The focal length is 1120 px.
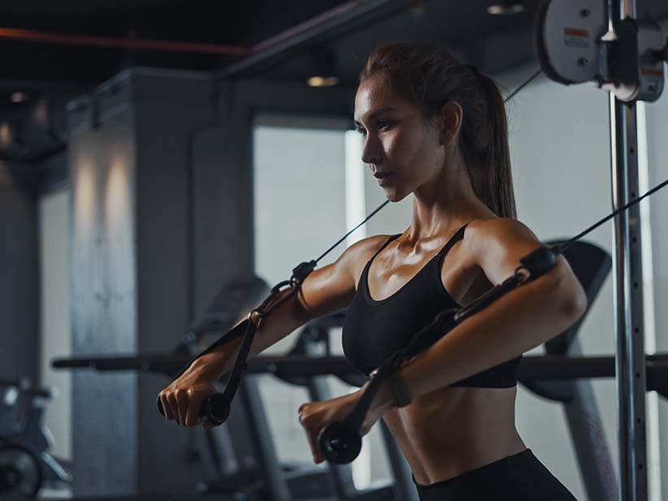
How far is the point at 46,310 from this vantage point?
38.5ft

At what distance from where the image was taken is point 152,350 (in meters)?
7.04

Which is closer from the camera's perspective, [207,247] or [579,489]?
[579,489]

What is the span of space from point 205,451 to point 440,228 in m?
5.65

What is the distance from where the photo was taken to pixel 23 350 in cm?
1171

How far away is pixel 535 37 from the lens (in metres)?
2.00

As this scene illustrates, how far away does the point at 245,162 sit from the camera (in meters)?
7.38

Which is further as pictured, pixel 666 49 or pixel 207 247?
pixel 207 247

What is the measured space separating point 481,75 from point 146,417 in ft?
18.8

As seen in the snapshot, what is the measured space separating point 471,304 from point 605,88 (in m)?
1.01

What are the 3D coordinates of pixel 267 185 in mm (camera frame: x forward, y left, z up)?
(7501, 447, 434)

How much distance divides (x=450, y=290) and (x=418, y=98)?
0.25 meters

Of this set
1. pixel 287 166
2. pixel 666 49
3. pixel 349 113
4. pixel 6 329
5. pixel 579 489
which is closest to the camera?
pixel 666 49

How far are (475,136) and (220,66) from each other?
5.89m

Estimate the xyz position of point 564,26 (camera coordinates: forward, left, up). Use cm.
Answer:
(200, -41, 40)

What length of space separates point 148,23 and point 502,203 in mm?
6029

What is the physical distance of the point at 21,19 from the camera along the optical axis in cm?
726

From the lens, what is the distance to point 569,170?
18.5 ft

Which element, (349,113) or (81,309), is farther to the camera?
(81,309)

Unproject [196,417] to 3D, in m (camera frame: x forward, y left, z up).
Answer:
(1.37, 0.17, -0.20)

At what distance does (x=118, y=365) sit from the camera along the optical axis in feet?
14.1

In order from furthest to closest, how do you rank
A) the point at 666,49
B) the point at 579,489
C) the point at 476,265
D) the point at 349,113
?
1. the point at 349,113
2. the point at 579,489
3. the point at 666,49
4. the point at 476,265

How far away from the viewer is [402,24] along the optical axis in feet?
19.5
